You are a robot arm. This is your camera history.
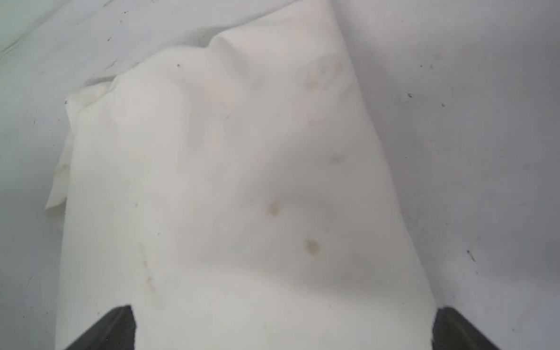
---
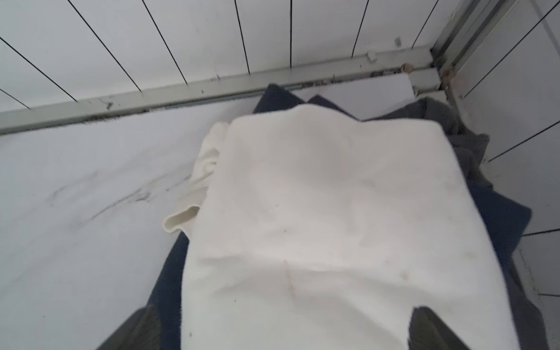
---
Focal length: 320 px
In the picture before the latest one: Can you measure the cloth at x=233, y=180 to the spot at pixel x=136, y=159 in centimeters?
7.8 cm
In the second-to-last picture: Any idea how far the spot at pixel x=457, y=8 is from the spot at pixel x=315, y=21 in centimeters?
8.1 cm
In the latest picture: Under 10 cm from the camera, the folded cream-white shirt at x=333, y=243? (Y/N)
N
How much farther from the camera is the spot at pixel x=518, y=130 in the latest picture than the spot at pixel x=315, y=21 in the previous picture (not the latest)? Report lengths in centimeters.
12.5 cm
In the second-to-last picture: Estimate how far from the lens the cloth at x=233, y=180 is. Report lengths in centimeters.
19.3 cm
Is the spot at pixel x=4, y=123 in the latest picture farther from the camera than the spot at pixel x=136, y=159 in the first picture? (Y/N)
Y
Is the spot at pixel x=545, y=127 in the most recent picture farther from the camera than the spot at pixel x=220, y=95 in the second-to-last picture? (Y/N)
Y
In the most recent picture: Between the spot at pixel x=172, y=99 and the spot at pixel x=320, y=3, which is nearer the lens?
The spot at pixel x=320, y=3
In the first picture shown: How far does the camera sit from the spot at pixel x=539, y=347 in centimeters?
14.9 cm
